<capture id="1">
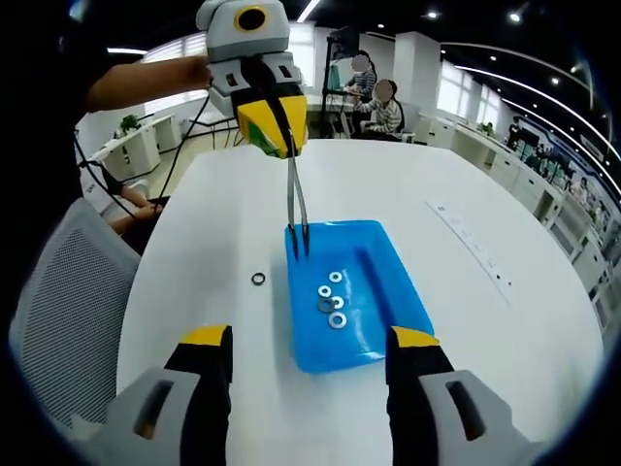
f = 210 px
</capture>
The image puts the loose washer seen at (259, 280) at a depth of 250mm.
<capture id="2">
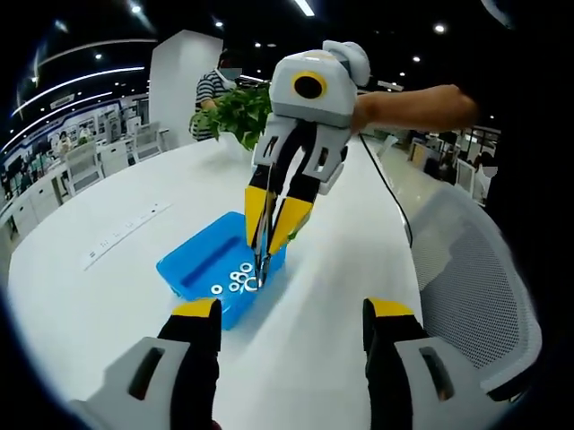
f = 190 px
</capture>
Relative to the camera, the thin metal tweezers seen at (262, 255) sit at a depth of 153mm.
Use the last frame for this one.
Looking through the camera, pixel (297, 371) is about 155mm away.
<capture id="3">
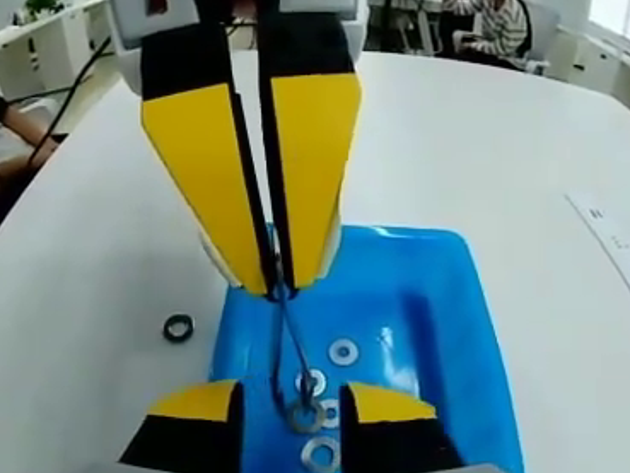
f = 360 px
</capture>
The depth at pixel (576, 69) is 2737mm.
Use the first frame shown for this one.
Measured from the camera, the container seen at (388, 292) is 224mm away.
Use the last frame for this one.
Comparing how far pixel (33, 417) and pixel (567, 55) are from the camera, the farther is pixel (567, 55).
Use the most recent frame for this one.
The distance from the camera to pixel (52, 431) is 138mm.
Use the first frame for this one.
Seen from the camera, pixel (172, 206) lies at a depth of 371mm.
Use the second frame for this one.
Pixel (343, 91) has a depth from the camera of 122mm.
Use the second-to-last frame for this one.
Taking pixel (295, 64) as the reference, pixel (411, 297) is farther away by 130mm.
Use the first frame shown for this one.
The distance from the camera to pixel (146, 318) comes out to 186mm.
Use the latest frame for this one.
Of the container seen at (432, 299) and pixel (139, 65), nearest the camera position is pixel (139, 65).
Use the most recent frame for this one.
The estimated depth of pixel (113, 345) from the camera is 185mm.
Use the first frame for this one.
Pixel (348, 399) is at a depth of 147mm.
